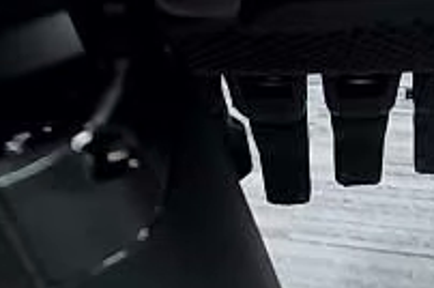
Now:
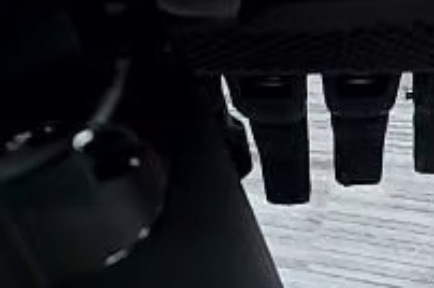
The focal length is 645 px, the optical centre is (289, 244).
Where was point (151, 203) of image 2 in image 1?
on the gripper
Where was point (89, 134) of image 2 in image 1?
on the gripper
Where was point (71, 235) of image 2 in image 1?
on the gripper
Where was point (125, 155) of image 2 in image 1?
on the gripper
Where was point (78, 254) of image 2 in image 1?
on the gripper
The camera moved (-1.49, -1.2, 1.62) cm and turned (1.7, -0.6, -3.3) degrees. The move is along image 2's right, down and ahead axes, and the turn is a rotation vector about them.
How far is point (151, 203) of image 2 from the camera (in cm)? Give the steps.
Same point in image 1: it moves with the camera, so can't triangulate
Depth by eye ≈ 6.9 cm
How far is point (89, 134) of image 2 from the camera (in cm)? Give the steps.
Same point in image 1: it moves with the camera, so can't triangulate
Depth by eye ≈ 6.3 cm
